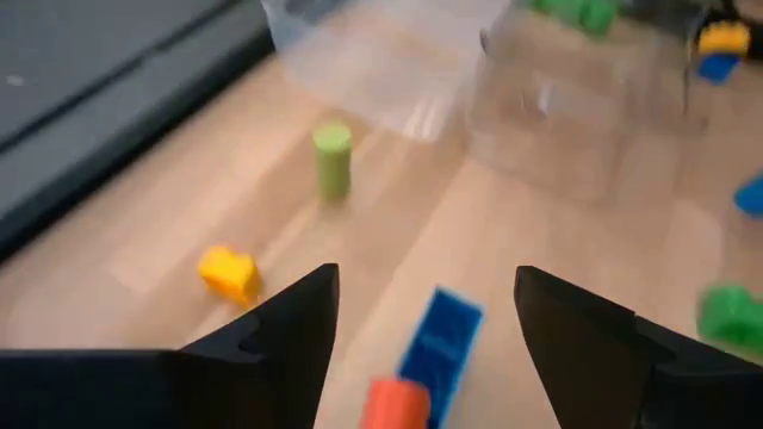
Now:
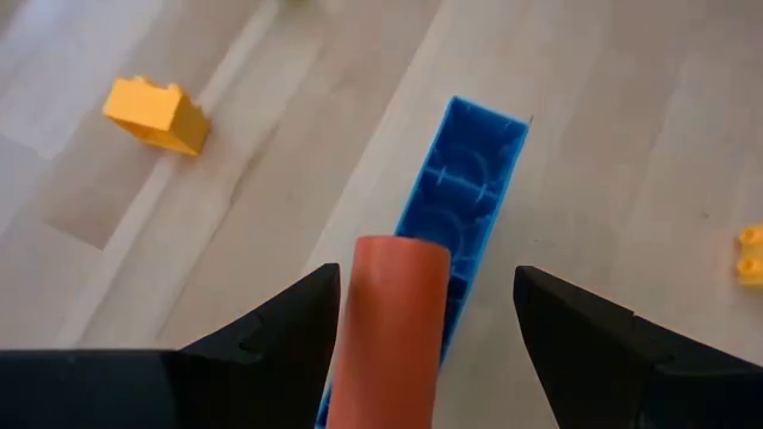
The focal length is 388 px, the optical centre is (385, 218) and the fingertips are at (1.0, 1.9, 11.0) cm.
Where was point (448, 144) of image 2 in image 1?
[433, 320]
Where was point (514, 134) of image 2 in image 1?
[476, 316]
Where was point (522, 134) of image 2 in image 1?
[481, 316]
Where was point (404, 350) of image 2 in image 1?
out of view
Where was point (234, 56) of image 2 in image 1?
[286, 235]
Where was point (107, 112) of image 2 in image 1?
[200, 271]
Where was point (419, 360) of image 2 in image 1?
out of view
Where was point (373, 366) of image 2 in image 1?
out of view
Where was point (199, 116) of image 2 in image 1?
[259, 277]
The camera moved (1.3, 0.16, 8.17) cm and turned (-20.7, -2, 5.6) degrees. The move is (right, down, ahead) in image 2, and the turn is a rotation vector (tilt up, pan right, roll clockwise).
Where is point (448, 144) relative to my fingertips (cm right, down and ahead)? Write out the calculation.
Match in image 1: (433, 320)
Lens distortion: small
With the camera's turn undone = (433, 320) rotated by (20.7, 2, -5.6) degrees = (448, 172)
Disparity in y = 172 - 144 = 28 px
Pixels from centre = 172 - 218 = -46 px
Depth = (focal length · move down - pixels from centre · move ahead) / disparity = (388 · 0.16 - (-46) · 8.17) / 28 = (62.08 - (-375.82)) / 28 = 437.9 / 28 = 15.6 cm
Right of the camera = (x - centre x) · depth / focal length = (448 - 385) · 15.6 / 388 = 2.5 cm
Down from the camera = (y - centre y) · depth / focal length = (144 - 218) · 15.6 / 388 = -3.0 cm
Offset = (right, down, depth) - fingertips = (2.5, -3.0, 15.6) - (1.0, 1.9, 11.0) = (1.5, -4.9, 4.6) cm
Between the fingers? no
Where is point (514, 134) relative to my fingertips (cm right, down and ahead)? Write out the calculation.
Match in image 1: (476, 316)
Lens distortion: small, but the point shifts too little to triangulate reliably
Depth by eye ≈ 14.6 cm
Right of the camera = (x - centre x) · depth / focal length = (514 - 385) · 14.6 / 388 = 4.9 cm
Down from the camera = (y - centre y) · depth / focal length = (134 - 218) · 14.6 / 388 = -3.2 cm
Offset = (right, down, depth) - fingertips = (4.9, -3.2, 14.6) - (1.0, 1.9, 11.0) = (3.9, -5.1, 3.6) cm
Between the fingers? no
